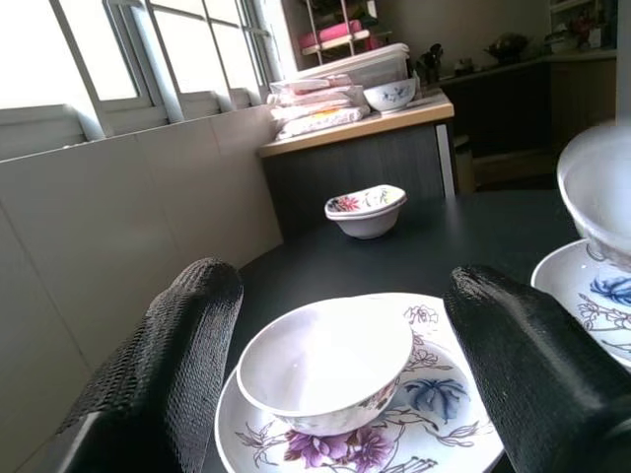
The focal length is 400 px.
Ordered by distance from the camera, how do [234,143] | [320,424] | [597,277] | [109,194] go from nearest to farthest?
[320,424] → [597,277] → [109,194] → [234,143]

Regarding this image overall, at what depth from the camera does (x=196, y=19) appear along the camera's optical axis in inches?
34.47

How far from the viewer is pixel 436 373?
0.30 m

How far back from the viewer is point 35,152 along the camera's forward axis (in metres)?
0.48

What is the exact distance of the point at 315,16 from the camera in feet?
4.20

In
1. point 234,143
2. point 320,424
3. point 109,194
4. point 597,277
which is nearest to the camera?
point 320,424

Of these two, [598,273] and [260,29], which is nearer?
[598,273]

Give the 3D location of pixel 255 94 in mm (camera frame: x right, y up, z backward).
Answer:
(-157, 360, -1018)

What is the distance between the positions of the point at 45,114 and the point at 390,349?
0.51 m

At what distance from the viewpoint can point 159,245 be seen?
52.8 centimetres

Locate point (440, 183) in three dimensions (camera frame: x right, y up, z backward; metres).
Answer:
(0.247, 0.104, -0.806)

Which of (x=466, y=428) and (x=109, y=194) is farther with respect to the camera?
(x=109, y=194)

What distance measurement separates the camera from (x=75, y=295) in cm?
40.2

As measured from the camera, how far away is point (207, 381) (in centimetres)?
7.7

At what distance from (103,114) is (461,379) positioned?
0.56 metres

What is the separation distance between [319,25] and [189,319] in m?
1.40

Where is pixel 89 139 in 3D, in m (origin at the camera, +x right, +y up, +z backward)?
(-0.316, 0.133, -0.552)

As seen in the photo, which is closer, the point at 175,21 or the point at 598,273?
the point at 598,273

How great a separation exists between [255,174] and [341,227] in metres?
0.26

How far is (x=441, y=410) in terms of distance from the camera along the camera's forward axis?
0.887 feet

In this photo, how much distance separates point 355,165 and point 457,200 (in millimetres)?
216

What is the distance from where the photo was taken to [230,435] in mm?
269

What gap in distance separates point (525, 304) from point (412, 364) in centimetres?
26.1
